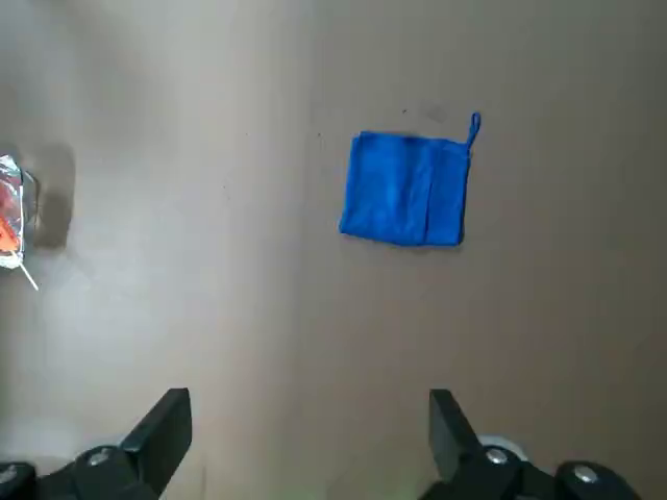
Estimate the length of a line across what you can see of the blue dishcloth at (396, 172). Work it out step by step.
Actual size ≈ 16.7 cm
Opposite edges: (349, 165), (466, 183)
Size in the image = √((466 - 349)² + (183 - 165)²) = 118 px
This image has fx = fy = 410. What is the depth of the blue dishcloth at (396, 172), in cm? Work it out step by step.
Distance from the camera = focal length · actual size / size in the image = 410 · 16.7 / 118 = 58.0 cm
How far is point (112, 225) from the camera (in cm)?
59.7
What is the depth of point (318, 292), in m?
0.602
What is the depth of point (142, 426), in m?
0.115
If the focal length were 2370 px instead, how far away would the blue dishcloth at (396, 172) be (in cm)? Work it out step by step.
Distance from the camera = focal length · actual size / size in the image = 2370 · 16.7 / 118 = 335.4 cm
